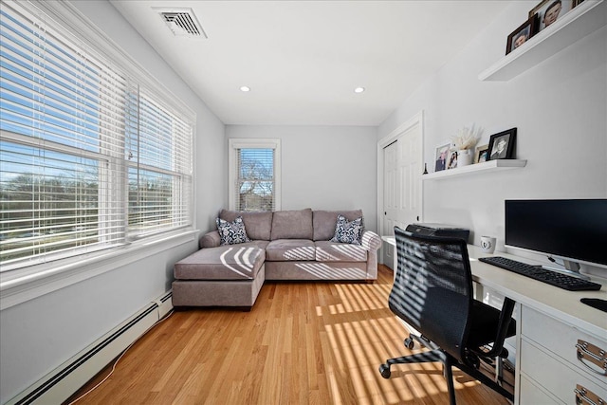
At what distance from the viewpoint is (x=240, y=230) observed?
12.6 feet

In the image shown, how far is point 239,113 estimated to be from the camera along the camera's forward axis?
13.0 ft

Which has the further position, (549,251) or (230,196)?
(230,196)

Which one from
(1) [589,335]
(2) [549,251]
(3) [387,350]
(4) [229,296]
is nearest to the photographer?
(1) [589,335]

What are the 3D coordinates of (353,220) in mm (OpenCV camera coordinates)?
(822, 298, 4105)

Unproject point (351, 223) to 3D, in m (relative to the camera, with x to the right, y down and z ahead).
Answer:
(0.75, 0.33, 3.92)

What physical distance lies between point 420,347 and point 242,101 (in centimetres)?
347

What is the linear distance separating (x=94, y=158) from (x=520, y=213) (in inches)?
108

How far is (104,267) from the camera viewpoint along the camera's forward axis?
169cm

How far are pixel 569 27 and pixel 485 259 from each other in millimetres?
1246

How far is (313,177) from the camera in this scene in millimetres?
4570

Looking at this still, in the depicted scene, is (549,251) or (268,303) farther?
(268,303)

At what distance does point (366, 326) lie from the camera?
227 cm

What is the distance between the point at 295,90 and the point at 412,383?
3092 mm

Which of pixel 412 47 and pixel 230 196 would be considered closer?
pixel 412 47

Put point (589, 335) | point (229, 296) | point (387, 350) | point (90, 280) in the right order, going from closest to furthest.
point (589, 335) < point (90, 280) < point (387, 350) < point (229, 296)

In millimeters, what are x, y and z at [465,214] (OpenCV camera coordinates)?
(1416, 108, 2176)

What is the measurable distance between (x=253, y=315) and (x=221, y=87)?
2655 mm

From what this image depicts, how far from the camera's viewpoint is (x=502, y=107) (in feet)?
5.95

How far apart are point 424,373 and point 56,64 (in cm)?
293

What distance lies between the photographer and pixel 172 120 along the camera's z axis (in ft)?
8.98

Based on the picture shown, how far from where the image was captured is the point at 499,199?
1.82 m

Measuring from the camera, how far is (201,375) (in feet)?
5.38
